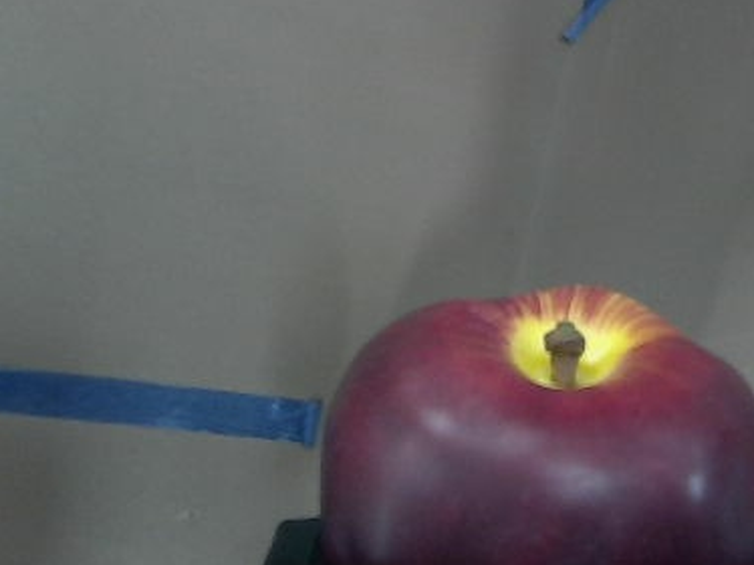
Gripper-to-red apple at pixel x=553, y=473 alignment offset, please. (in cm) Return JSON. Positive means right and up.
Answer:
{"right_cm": 0.0, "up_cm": 2.1}
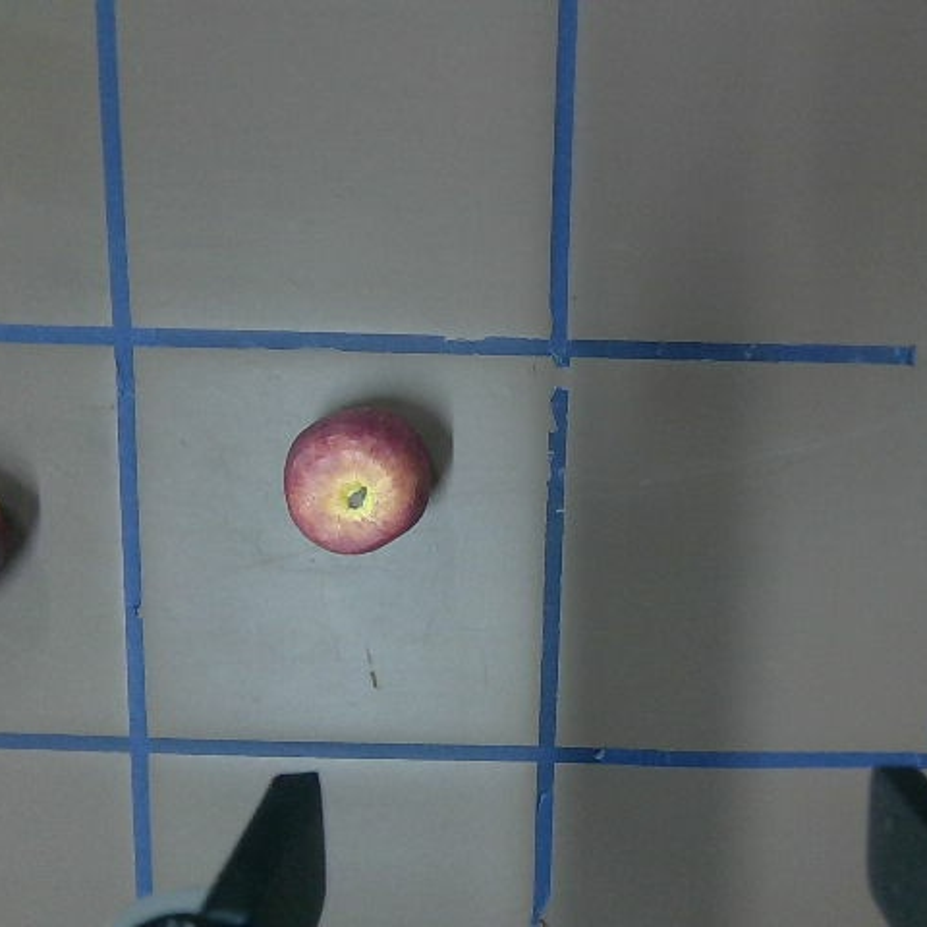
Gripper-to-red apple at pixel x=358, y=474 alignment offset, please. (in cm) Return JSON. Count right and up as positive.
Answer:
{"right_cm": -9.4, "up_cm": 2.2}
